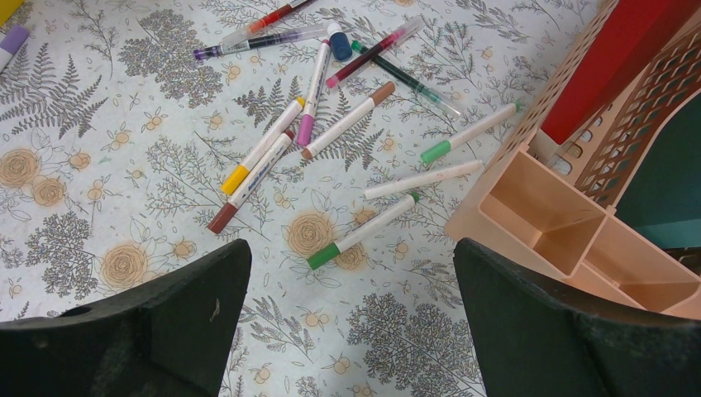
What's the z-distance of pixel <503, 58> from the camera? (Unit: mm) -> As far as I can tell, pixel <503, 58> is 403 millimeters from the camera.
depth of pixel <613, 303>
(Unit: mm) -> The picture puts pixel <613, 303> at a depth of 80 millimeters.
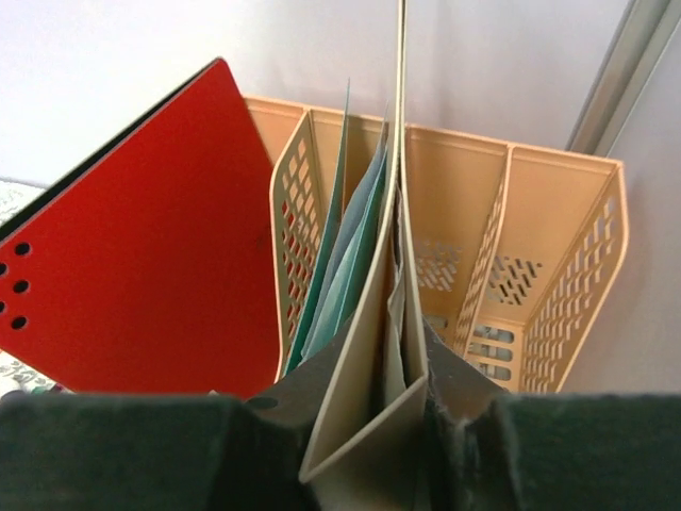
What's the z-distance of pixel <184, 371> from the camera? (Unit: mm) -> As far as I can tell, pixel <184, 371> is 389 millimeters from the camera.
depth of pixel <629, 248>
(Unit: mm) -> The picture puts pixel <629, 248> at a depth of 308 millimeters.
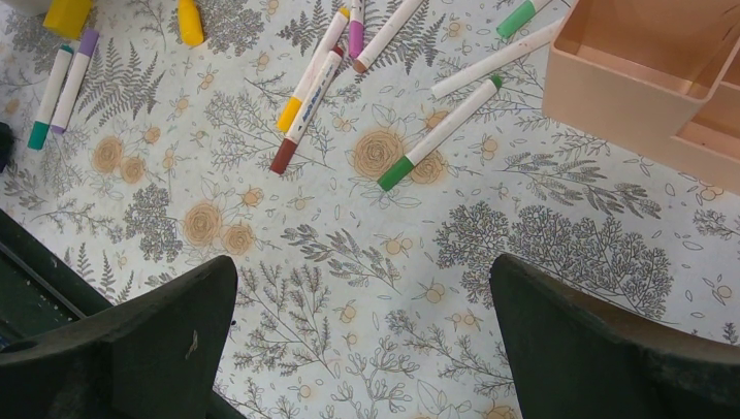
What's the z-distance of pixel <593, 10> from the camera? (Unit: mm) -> As far as I can tell, pixel <593, 10> is 293 millimeters from the camera.
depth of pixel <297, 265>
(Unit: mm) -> The picture puts pixel <297, 265> at a depth of 365 millimeters.
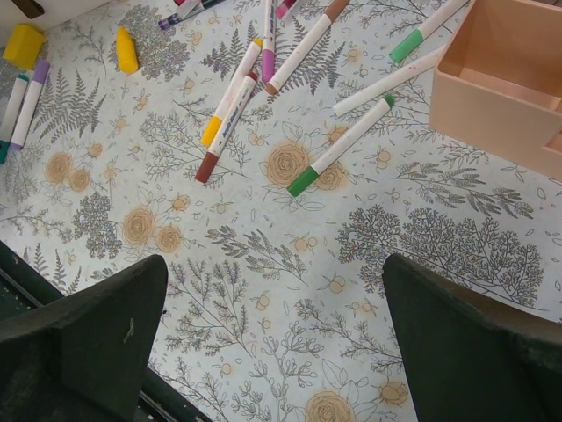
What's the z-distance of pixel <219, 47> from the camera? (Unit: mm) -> As far as I can tell, pixel <219, 47> is 416 millimeters from the camera.
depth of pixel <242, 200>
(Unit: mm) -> The picture puts pixel <242, 200> at a depth of 368 millimeters.
